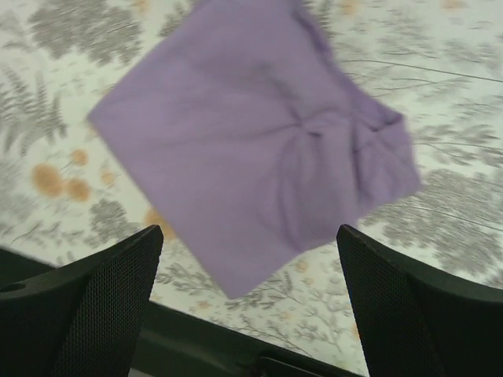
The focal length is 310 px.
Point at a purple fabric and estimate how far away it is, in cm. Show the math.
Position in the image: (241, 131)
Endpoints: (163, 215), (339, 71)
Span in the image = √((339 − 163)² + (215 − 71)²) = 227 px
Actual span ≈ 21.3 cm
Distance from the camera = focal length × actual span / span in the image = 310 × 21.3 / 227 = 29.1 cm
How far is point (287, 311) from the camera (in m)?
0.348
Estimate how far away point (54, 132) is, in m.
0.334
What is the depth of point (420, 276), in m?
0.084
